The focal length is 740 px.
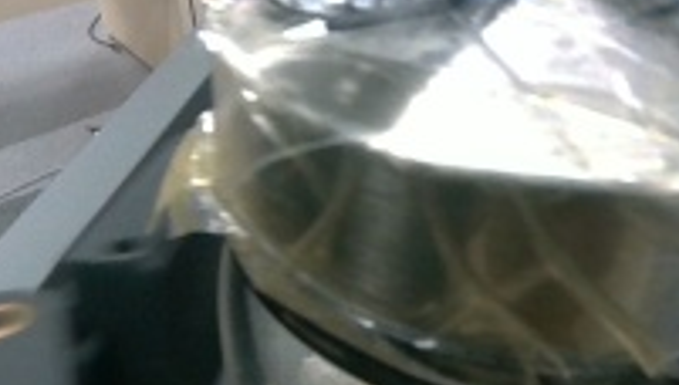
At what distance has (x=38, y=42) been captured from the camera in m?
1.981

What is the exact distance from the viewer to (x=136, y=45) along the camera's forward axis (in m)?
1.804

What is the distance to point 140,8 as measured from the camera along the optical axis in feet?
5.499

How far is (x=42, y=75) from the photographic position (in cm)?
182.9

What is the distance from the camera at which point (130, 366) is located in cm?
8.3

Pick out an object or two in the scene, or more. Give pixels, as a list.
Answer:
- broad metal lid (555, 126)
